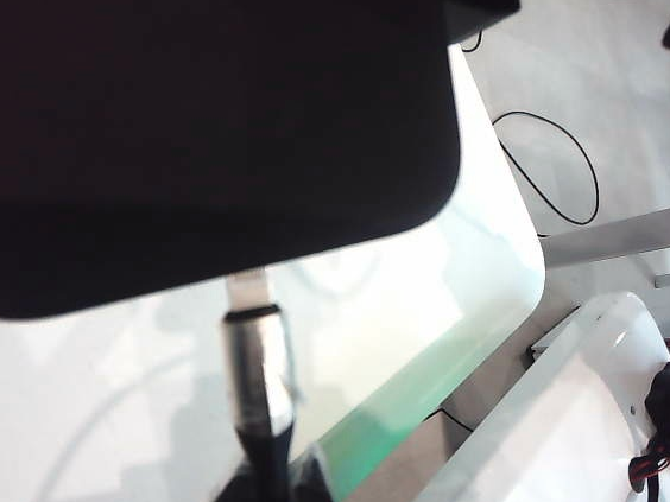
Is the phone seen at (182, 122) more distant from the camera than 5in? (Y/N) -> N
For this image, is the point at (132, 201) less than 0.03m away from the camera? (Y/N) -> N
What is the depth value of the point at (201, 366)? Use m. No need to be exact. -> 0.25m
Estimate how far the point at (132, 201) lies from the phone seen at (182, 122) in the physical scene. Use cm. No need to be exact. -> 1cm
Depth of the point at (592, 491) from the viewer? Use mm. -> 294mm
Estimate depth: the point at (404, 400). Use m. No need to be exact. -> 0.32m
